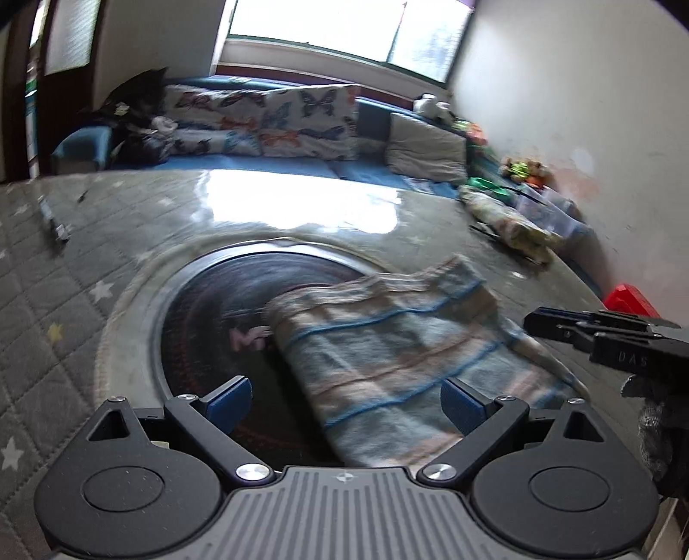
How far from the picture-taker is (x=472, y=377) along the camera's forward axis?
9.46 inches

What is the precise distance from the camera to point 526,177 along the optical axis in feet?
5.928

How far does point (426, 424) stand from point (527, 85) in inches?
102.98

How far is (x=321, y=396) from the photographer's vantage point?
191 mm

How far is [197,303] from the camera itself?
24.8 cm

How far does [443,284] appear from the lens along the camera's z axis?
0.945ft

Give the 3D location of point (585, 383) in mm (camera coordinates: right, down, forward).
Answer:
(287, 99, 300)

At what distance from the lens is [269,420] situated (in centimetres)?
19.3

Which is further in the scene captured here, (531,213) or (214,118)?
(531,213)

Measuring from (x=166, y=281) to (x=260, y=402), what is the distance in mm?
144

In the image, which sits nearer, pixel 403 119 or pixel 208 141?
pixel 208 141

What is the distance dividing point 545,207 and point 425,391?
179.6cm

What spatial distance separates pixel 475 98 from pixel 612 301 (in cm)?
207.8

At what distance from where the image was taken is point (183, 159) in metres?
1.247

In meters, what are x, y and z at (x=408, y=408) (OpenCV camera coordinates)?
(0.040, 0.070, 0.202)

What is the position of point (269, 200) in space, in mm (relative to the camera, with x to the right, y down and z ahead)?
(-106, -138, 414)

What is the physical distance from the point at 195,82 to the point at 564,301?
1954 millimetres

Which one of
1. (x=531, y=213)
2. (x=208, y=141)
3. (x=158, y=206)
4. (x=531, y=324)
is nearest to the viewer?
(x=531, y=324)

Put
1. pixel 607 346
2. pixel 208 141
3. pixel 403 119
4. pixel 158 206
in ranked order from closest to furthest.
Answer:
pixel 607 346
pixel 158 206
pixel 208 141
pixel 403 119

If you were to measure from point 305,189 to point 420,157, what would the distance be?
1719 mm

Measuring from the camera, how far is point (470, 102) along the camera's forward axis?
7.504ft

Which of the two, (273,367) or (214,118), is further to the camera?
(214,118)

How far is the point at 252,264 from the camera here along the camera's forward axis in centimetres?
30.4
